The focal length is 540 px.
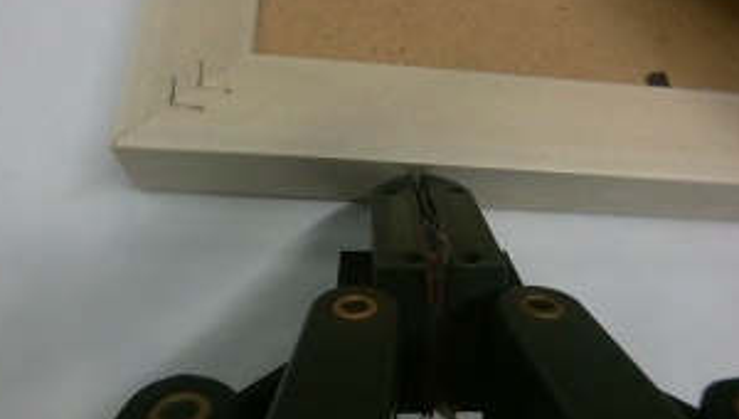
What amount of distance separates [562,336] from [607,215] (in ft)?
0.354

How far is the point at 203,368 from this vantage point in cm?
13.4

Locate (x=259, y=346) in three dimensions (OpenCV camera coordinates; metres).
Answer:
(-0.028, 0.035, 0.138)

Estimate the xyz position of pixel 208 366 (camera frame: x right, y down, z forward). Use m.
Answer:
(-0.041, 0.039, 0.134)

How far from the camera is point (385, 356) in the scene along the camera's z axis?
0.210 feet

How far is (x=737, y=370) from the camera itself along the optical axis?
5.85 inches

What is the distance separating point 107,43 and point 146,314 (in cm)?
9.1

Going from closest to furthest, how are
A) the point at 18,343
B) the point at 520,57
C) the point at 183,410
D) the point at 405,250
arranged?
the point at 183,410, the point at 405,250, the point at 18,343, the point at 520,57

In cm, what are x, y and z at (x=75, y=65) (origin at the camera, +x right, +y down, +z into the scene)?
(-9.3, -4.5, 16.6)

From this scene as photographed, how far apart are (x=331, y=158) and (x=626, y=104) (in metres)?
0.089

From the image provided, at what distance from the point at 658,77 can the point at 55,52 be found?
198mm

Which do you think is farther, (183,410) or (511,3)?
(511,3)

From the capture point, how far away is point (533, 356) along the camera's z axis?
63mm

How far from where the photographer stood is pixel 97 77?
16.5 cm

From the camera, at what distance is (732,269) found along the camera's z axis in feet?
0.526

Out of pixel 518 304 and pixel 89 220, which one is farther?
pixel 89 220

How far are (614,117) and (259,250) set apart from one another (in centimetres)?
10.5

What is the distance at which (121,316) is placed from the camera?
0.449 ft

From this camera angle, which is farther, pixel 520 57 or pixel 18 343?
pixel 520 57

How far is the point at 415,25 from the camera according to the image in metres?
0.179

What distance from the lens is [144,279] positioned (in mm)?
141

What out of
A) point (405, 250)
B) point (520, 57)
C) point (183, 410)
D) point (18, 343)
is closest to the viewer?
point (183, 410)

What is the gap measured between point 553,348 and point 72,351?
0.119m
